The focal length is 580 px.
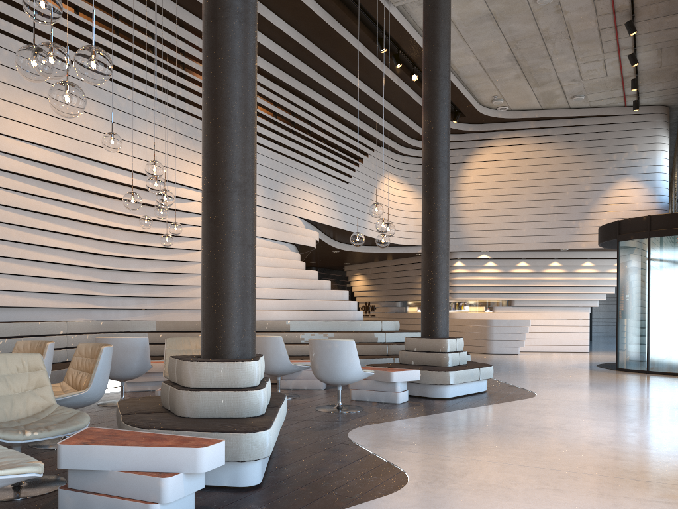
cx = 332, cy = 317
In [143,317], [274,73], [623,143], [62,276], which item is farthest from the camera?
[623,143]

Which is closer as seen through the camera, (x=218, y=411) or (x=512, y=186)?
(x=218, y=411)

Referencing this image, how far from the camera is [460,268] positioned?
52.1ft

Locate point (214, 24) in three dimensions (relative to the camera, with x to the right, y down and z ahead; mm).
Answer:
(-787, -1950, 3890)

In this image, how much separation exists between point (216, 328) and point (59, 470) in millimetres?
1356

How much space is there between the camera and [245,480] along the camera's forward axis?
132 inches

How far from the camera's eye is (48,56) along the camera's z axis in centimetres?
270

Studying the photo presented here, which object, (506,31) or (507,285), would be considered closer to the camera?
(506,31)

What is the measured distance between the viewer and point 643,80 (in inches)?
501

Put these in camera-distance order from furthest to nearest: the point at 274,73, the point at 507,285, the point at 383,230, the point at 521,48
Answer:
the point at 507,285, the point at 521,48, the point at 274,73, the point at 383,230

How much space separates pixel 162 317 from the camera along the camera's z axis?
29.0 ft

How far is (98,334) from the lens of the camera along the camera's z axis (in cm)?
828

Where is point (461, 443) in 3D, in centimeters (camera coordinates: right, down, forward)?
(101, 99, 459)

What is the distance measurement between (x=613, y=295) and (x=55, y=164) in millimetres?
28792

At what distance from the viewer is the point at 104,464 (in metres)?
2.85

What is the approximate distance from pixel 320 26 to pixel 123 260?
16.6ft

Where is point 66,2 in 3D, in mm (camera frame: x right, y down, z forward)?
(-3153, -3732, 6928)

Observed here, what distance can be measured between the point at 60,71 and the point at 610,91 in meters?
13.7

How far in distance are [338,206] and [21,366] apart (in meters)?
9.55

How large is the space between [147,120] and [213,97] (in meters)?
4.48

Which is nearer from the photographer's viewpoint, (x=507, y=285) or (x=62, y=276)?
(x=62, y=276)

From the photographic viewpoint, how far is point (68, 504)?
2.92m

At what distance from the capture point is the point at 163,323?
8842mm
